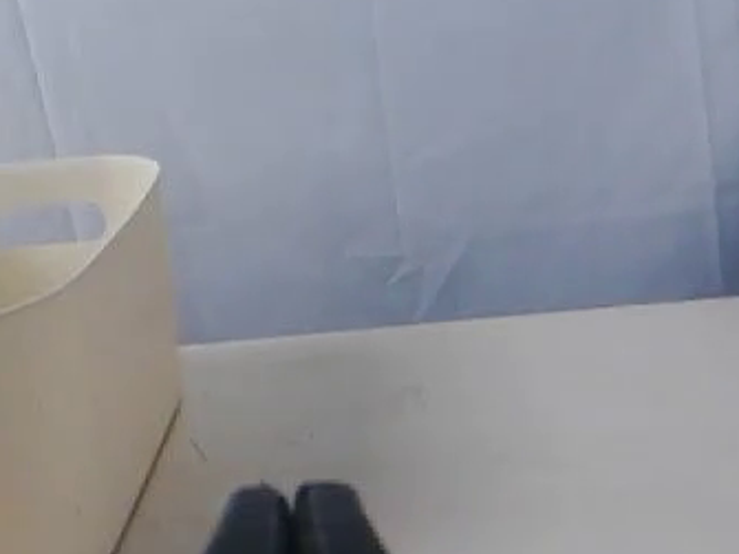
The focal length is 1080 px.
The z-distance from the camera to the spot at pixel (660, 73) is 0.76m.
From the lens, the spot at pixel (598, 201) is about 0.80m away.
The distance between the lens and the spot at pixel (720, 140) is 0.78m.
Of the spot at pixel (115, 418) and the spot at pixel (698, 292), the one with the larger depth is the spot at pixel (698, 292).
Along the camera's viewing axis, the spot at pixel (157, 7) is 0.76m out.
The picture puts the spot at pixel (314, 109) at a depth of 0.79m.
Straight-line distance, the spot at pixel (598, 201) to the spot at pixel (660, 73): 0.10m.
